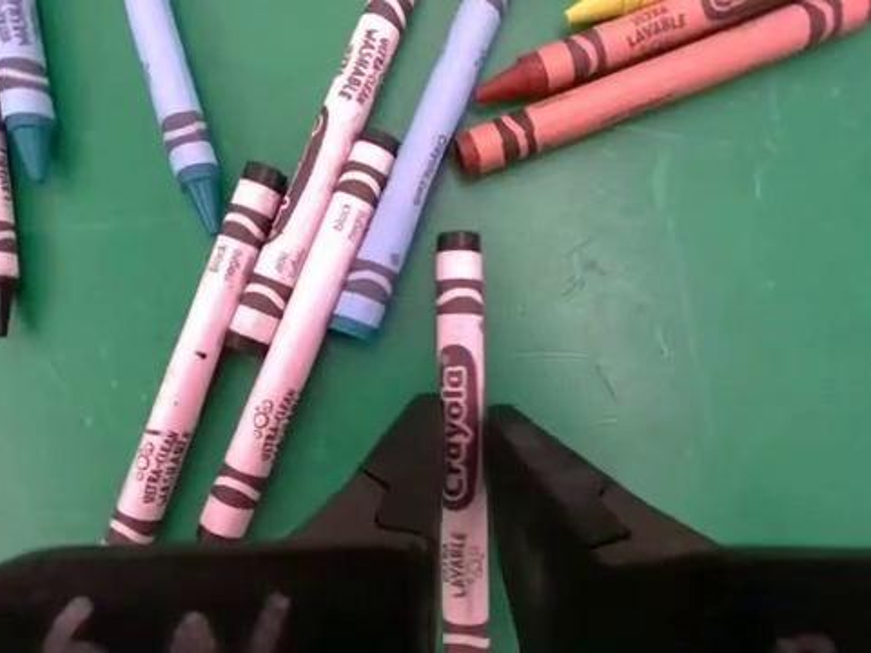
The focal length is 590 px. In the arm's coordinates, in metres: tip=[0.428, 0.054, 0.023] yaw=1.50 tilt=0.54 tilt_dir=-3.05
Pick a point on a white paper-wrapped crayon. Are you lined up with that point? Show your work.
White paper-wrapped crayon: pixel (459, 390)
Going straight down, the gripper lands at: (472, 428)
Gap right in the picture ~ -0.001 m
Gap up in the picture ~ 0.007 m
Picture right, in the arm's axes = (cos(yaw), sin(yaw)) = (cos(1.50), sin(1.50)) = (0.071, 0.997)
Picture up, in the arm's axes = (-sin(yaw), cos(yaw)) = (-0.997, 0.071)
Move = gap right * picture right + gap up * picture up = -0.001 * (0.071, 0.997) + 0.007 * (-0.997, 0.071) = (-0.007, -0.001) m
Target = tip + move = (0.428, 0.054) + (-0.007, -0.001) = (0.421, 0.053) m
Length of the move = sqrt((-0.007)**2 + (-0.001)**2) = 0.007 m
Lined up (within 0.02 m)? 0.007 < 0.02, so yes
